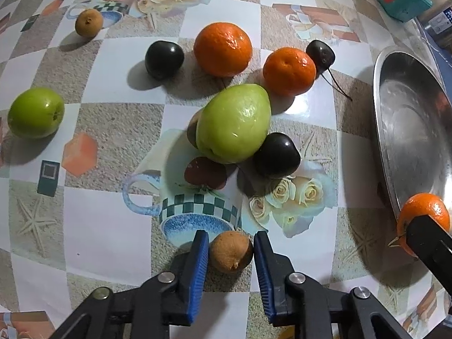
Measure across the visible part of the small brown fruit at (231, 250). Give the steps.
Real span ≈ 2.5 cm
Endpoints: (231, 230), (231, 274)
Span in pixels = 274 - 230 = 44 px
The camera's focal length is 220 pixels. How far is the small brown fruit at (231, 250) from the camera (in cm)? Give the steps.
Depth = focal length * real span / span in pixels = 220 * 2.5 / 44 = 12.5 cm
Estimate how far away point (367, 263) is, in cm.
15.2
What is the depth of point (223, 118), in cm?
10.7
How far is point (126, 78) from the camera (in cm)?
13.1
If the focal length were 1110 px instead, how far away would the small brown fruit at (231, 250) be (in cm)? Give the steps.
Depth = focal length * real span / span in pixels = 1110 * 2.5 / 44 = 63.1 cm
